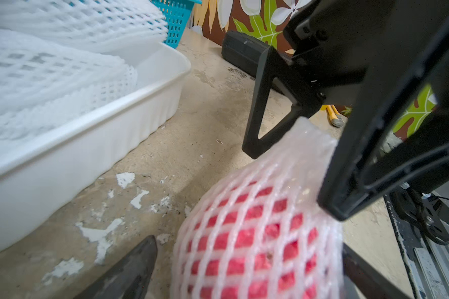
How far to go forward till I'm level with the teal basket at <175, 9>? roughly 35.6 cm
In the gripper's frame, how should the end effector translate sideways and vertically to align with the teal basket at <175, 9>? left: 13.0 cm, up: 16.7 cm
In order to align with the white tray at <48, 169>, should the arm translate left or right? left
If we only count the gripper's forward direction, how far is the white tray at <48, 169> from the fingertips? roughly 0.7 cm
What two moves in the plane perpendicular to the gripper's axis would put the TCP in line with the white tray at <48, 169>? left: 9.4 cm, up: 4.3 cm
